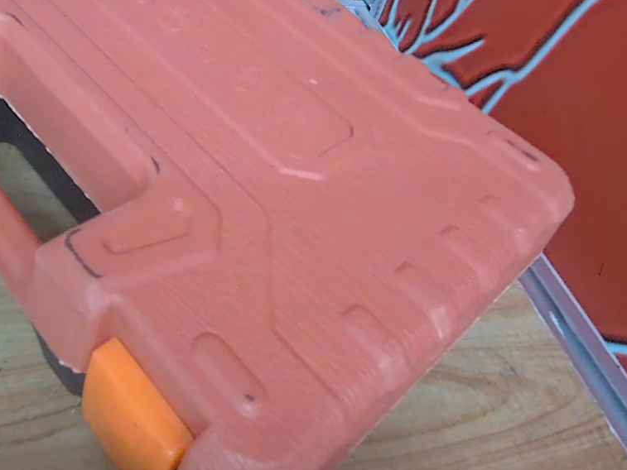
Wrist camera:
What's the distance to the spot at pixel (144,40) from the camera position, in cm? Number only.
20.8
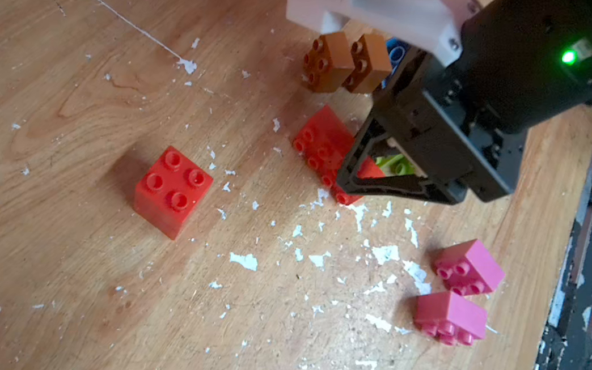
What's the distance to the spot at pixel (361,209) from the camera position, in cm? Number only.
29.8
